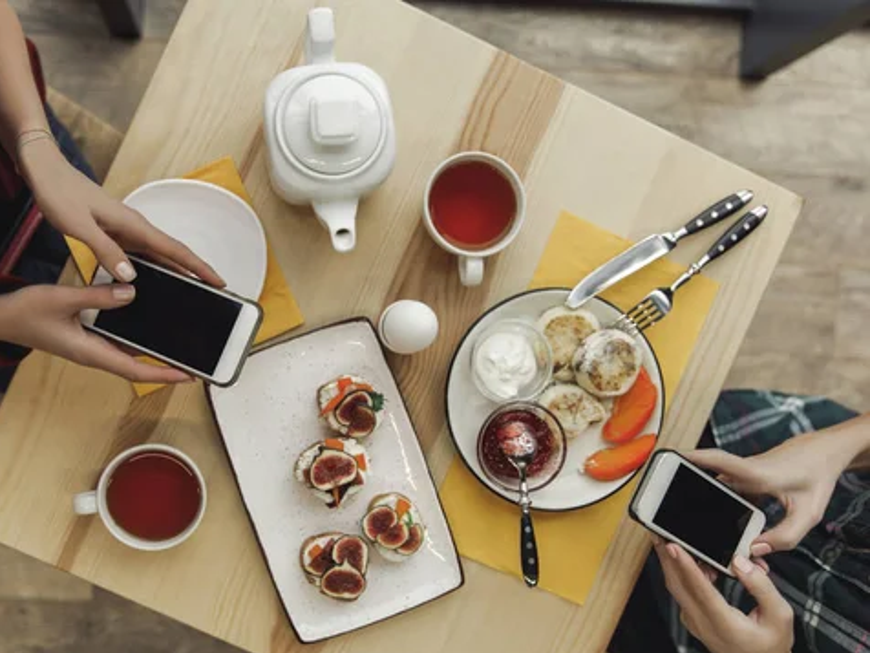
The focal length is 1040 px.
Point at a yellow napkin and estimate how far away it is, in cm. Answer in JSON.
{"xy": [598, 520], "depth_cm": 97.5}
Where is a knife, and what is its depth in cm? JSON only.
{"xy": [653, 249], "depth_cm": 97.0}
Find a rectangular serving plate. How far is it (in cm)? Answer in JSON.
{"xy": [295, 513], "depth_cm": 95.4}
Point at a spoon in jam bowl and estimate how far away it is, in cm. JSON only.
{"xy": [523, 465], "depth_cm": 94.1}
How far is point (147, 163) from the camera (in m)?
0.956
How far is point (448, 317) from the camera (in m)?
0.975
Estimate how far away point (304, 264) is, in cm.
96.4
